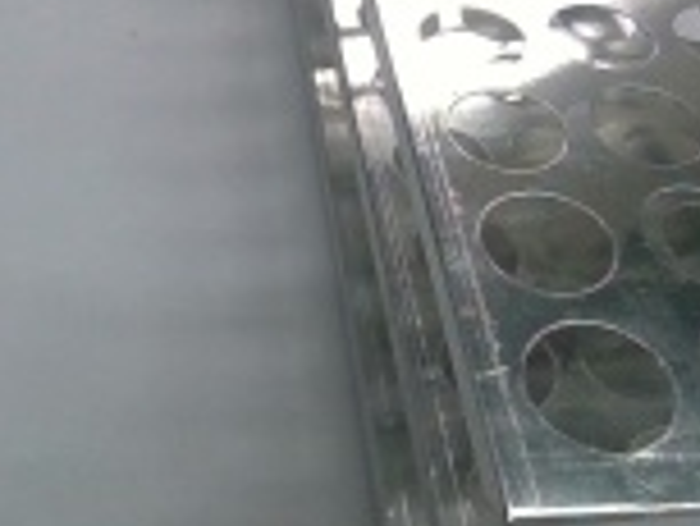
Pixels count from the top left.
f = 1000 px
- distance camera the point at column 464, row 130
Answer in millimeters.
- ~157 mm
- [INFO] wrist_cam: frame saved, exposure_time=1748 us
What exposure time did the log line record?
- The log line recorded an exposure time of 1748 us.
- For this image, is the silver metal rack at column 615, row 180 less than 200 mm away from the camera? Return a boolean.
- true
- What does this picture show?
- It shows a blurry close-up of a shiny, layered rack with round holes on the right, next to a plain grey surface on the left.
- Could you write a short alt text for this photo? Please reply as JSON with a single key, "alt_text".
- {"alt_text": "Blurry close-up of a shiny rack with rows of round holes beside a plain grey surface"}
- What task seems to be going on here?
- No clear action is visible, but the camera seems to be positioned close over a rack with round holes, perhaps to place or pick something there.
